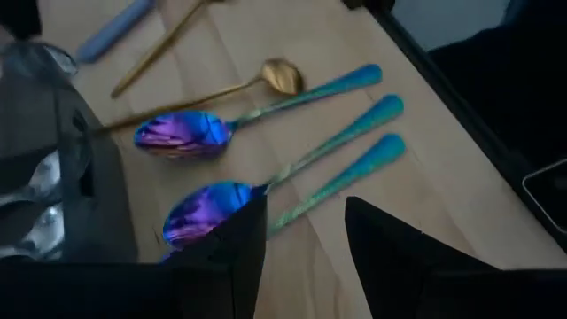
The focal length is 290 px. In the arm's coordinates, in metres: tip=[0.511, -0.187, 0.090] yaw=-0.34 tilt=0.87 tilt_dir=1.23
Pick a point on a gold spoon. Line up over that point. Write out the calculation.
Gold spoon: at (279, 75)
Spot straight below the gripper: (301, 258)
Error right in the picture ≈ -0.015 m
Error up in the picture ≈ 0.137 m
Picture right, in the arm's axes = (cos(yaw), sin(yaw)) = (cos(-0.34), sin(-0.34)) = (0.943, -0.333)
Picture up, in the arm's axes = (-sin(yaw), cos(yaw)) = (0.333, 0.943)
Move = error right * picture right + error up * picture up = -0.015 * (0.943, -0.333) + 0.137 * (0.333, 0.943) = (0.031, 0.134) m
Target = tip + move = (0.511, -0.187) + (0.031, 0.134) = (0.542, -0.053) m
Length of the move = sqrt(0.031^2 + 0.134^2) = 0.138 m
Lined up before the move (within 0.02 m)? 0.138 >= 0.02, so no
